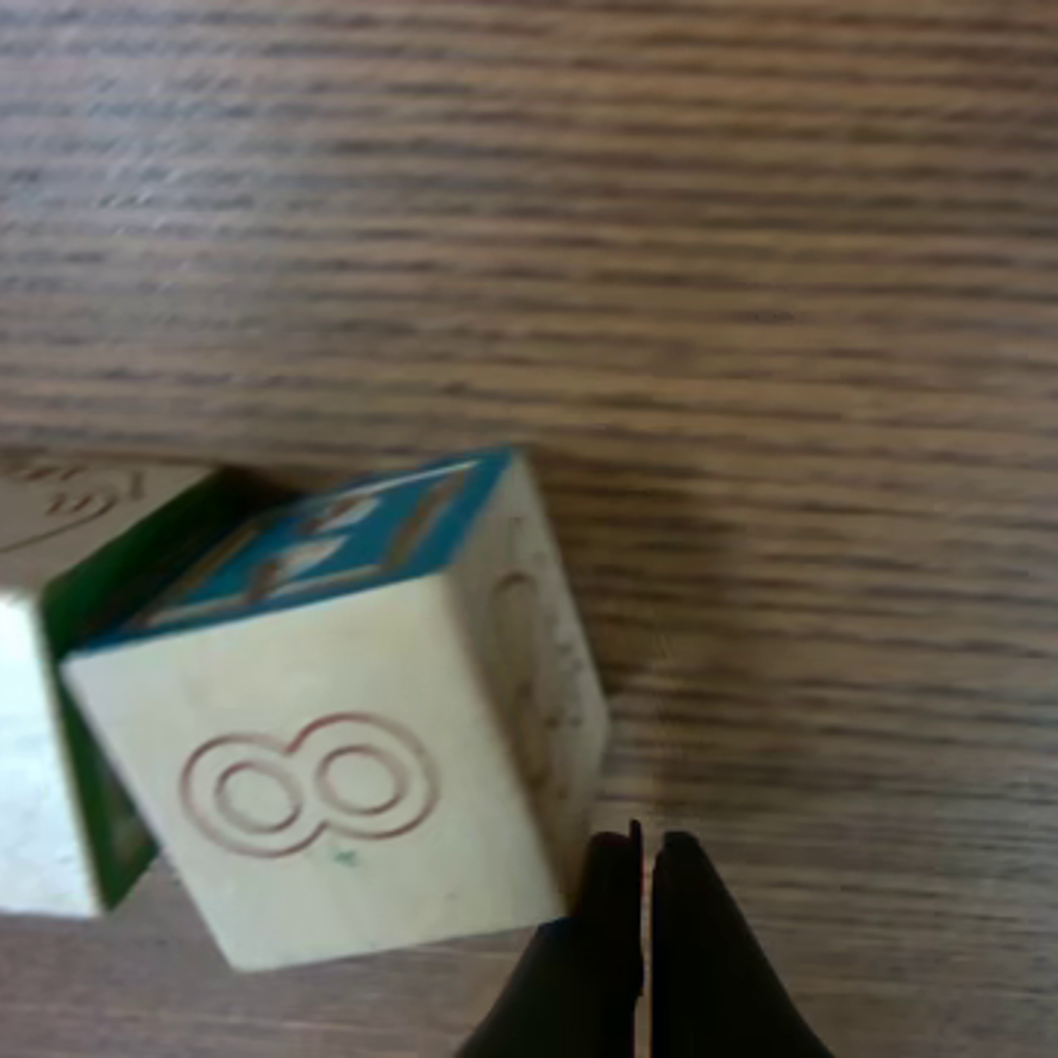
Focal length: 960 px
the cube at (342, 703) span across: 39 mm
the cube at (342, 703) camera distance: 67 mm
